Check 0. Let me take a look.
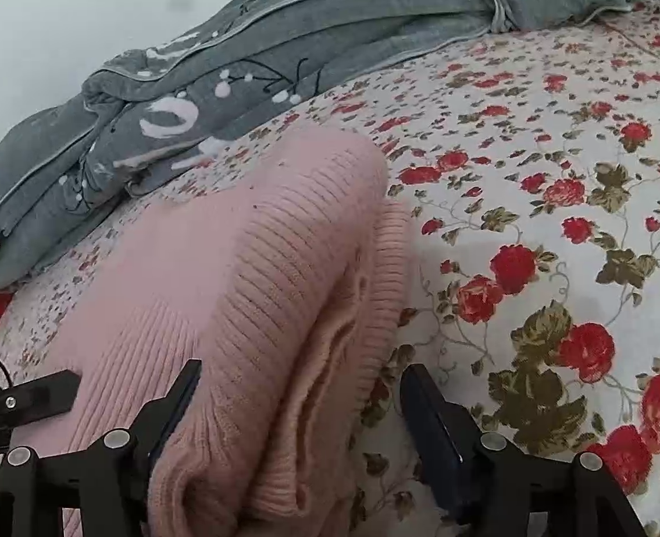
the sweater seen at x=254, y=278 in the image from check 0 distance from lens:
83 mm
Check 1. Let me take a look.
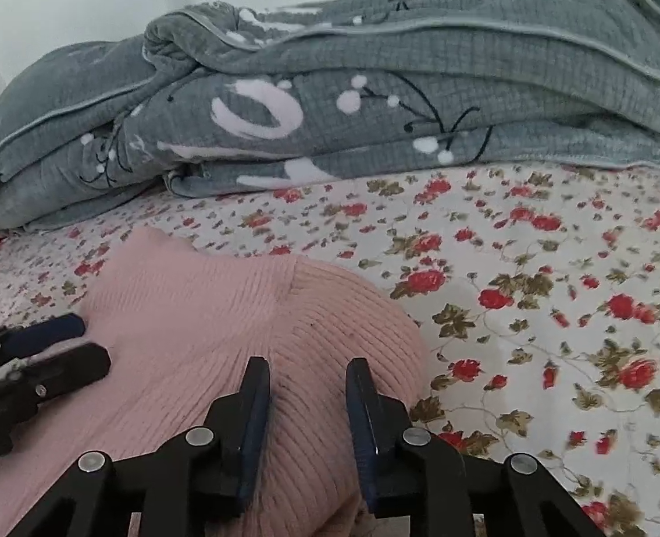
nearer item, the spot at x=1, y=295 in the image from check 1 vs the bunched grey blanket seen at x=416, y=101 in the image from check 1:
the bunched grey blanket seen at x=416, y=101 in the image from check 1
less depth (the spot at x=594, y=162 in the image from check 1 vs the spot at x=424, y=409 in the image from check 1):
the spot at x=424, y=409 in the image from check 1
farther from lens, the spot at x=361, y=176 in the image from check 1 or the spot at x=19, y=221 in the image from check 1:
the spot at x=19, y=221 in the image from check 1
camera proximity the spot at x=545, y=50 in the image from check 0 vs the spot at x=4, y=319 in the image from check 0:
the spot at x=545, y=50 in the image from check 0
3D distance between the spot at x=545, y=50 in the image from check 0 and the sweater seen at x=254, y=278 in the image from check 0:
367 mm
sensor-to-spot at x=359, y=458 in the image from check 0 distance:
97 mm
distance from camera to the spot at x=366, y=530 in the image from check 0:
81 mm
